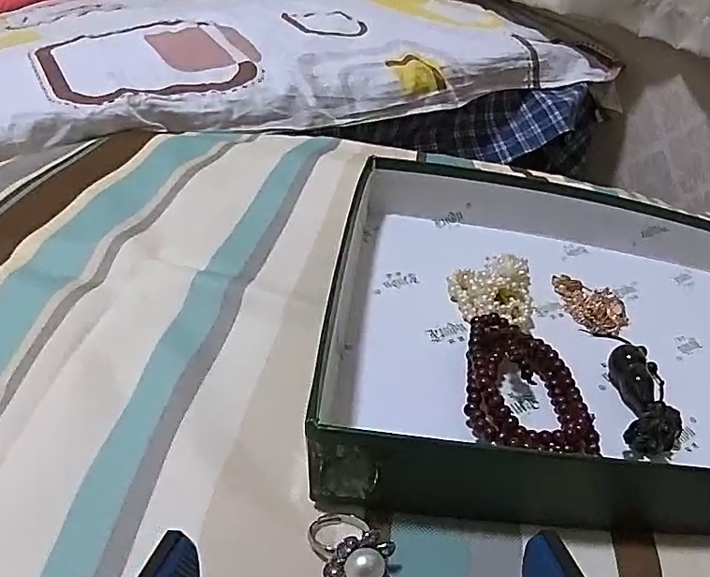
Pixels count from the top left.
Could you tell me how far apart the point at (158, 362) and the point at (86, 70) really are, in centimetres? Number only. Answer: 48.9
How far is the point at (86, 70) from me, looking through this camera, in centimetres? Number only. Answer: 55.6
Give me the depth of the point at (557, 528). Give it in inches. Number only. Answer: 6.4
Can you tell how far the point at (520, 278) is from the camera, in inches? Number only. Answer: 10.2
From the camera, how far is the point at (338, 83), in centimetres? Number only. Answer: 67.3
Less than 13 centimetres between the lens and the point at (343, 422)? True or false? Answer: False.
